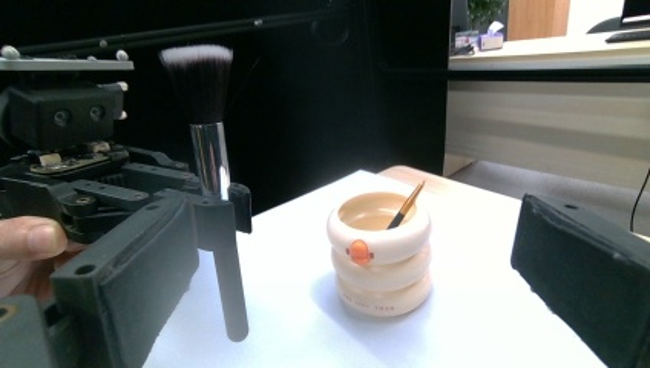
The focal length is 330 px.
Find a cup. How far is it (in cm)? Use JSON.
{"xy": [380, 256], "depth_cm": 29.1}
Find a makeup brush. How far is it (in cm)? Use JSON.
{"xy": [411, 198], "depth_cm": 32.9}
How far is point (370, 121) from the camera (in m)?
1.473
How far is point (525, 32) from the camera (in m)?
4.381
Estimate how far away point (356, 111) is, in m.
1.443
